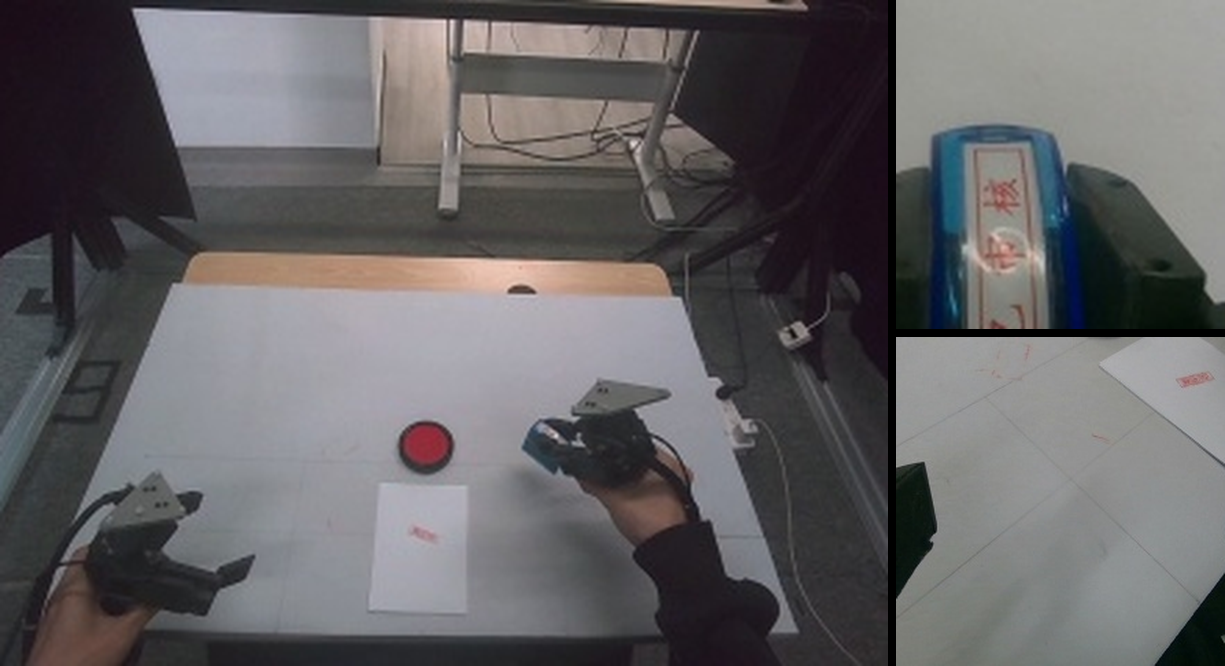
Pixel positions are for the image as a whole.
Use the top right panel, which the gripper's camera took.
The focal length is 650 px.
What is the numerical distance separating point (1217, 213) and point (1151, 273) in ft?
0.482

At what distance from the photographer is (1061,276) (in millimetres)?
86

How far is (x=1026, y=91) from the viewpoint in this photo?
0.233m

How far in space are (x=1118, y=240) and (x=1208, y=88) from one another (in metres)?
0.176

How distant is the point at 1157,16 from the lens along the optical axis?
26.5cm

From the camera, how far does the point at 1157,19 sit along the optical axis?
0.867 ft

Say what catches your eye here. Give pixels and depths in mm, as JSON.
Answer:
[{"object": "blue stamp", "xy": [1005, 276], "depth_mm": 83}]

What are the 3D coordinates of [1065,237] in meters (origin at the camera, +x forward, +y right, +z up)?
(0.089, 0.000, -0.010)

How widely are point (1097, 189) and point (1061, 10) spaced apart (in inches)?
6.92

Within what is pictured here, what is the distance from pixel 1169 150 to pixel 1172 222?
2.8 cm

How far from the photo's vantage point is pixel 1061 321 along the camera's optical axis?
83mm

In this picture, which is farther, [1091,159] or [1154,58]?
[1154,58]

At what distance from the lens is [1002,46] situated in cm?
24.3

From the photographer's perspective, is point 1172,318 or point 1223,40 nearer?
point 1172,318

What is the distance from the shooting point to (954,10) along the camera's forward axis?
25.0 centimetres

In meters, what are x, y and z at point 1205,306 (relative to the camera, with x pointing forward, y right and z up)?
(0.077, 0.016, -0.016)

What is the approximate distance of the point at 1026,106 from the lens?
0.229 m
